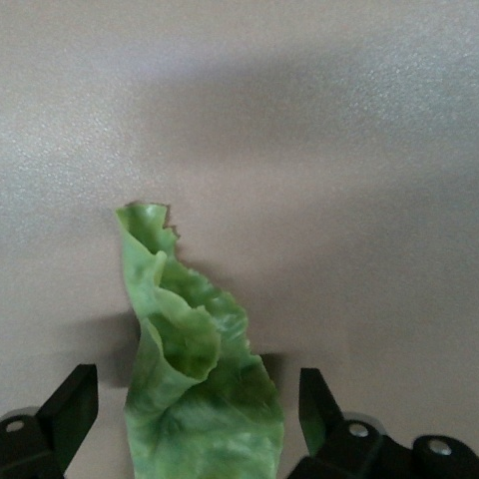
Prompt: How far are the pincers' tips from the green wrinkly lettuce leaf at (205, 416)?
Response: about 1.3 centimetres

